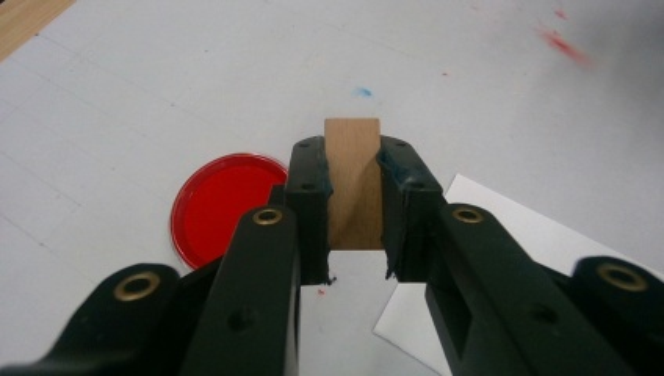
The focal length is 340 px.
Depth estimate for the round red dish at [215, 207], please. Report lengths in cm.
19.7 centimetres from the camera.
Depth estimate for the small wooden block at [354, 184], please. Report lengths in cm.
The depth is 10.0 centimetres.
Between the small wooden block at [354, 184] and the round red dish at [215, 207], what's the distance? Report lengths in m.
I get 0.122 metres.
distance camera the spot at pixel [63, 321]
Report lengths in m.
Estimated at 0.187 metres.
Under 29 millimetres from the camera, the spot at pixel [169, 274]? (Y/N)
N
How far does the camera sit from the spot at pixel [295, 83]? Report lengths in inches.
Somewhere near 9.7 inches.
